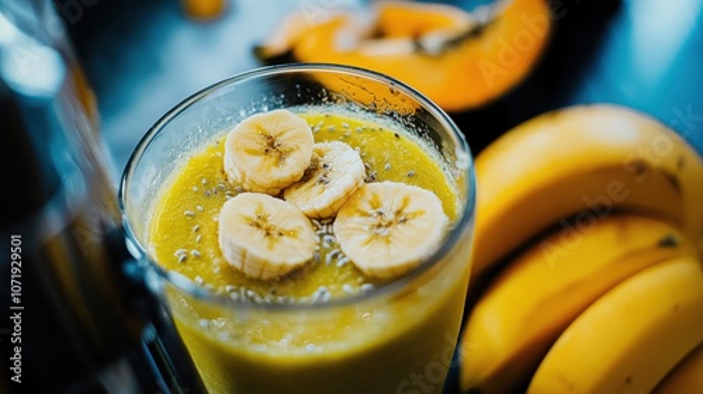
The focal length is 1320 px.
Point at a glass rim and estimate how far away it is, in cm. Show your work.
Position in the image: (312, 306)
Edges: (121, 213), (473, 170)
Span in pixels = √((473 − 121)² + (213 − 170)²) = 355 px
True span ≈ 8.8 cm
Depth = focal length × true span / span in pixels = 1320 × 8.8 / 355 = 32.7 cm
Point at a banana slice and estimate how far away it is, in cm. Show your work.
Position in the image: (390, 228)
Edges: (338, 239), (446, 215)
Span in pixels = √((446 − 338)² + (239 − 215)²) = 111 px
True span ≈ 2.9 cm
Depth = focal length × true span / span in pixels = 1320 × 2.9 / 111 = 34.5 cm
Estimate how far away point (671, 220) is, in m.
0.433
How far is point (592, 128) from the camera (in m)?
0.428
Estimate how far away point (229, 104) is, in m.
0.383
